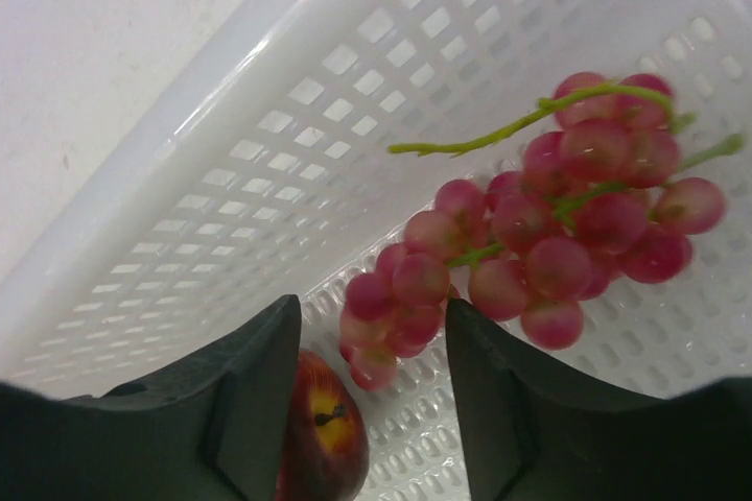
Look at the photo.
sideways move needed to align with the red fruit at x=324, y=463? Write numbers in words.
left seventeen millimetres
